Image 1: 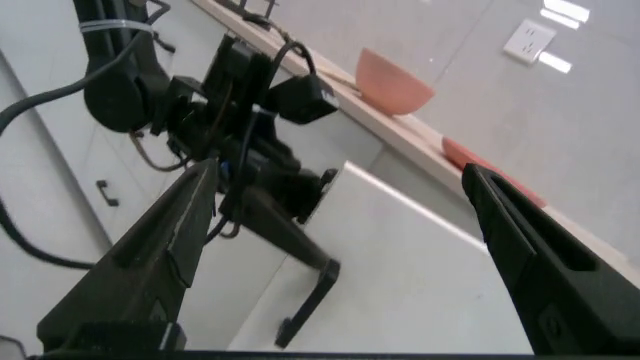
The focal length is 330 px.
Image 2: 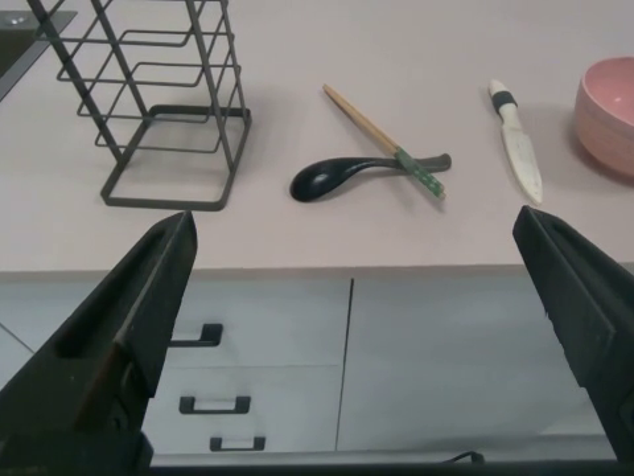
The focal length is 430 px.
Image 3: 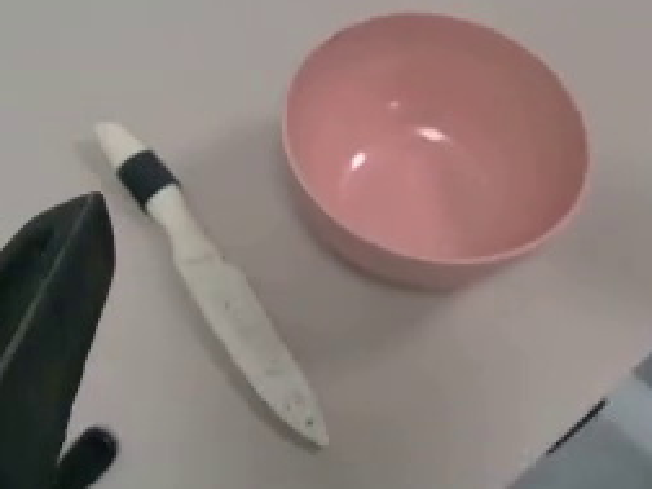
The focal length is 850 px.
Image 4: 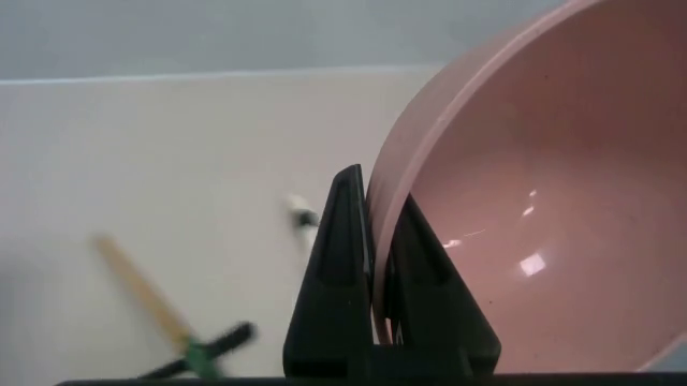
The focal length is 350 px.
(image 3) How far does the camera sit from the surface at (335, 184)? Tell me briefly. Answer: Depth: 439 millimeters.
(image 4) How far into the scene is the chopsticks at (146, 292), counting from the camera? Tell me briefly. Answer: Around 317 millimeters.
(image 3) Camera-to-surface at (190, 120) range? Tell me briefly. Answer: Around 472 millimeters.
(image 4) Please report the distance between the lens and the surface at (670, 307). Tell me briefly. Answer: Looks like 134 millimeters.
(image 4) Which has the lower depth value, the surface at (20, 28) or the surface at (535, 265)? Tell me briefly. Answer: The surface at (535, 265) is nearer the lens.
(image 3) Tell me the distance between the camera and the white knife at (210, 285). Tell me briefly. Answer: Roughly 407 millimeters.
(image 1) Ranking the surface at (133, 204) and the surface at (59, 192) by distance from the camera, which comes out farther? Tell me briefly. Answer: The surface at (59, 192), by depth.
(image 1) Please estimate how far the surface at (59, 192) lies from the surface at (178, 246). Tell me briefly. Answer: Straight line: 1257 millimeters.
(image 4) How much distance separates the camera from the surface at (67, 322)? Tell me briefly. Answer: Estimated at 293 millimeters.
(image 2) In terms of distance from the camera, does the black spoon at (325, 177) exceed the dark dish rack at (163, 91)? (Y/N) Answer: N.
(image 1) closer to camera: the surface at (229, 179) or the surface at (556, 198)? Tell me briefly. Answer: The surface at (229, 179), it seems.
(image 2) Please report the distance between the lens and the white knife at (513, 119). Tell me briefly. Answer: Approximately 477 millimeters.
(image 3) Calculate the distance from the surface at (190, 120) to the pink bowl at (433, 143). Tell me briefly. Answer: Somewhere around 134 millimeters.
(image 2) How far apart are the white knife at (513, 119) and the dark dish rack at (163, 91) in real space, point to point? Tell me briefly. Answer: My estimate is 405 millimeters.
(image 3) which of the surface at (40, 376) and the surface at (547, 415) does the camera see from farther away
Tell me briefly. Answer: The surface at (547, 415) is further away.
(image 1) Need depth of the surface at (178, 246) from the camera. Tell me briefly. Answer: The camera is 89 millimeters from the surface at (178, 246).
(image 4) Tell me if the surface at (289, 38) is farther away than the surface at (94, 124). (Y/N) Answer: Y.
